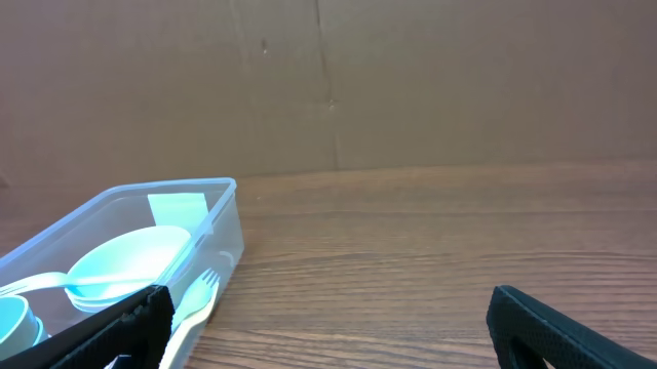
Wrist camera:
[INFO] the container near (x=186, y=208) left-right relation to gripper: Left
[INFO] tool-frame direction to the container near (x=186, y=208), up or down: Down
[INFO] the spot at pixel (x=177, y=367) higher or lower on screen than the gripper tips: Lower
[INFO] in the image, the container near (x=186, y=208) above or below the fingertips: Above
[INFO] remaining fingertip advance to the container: 31.1 cm
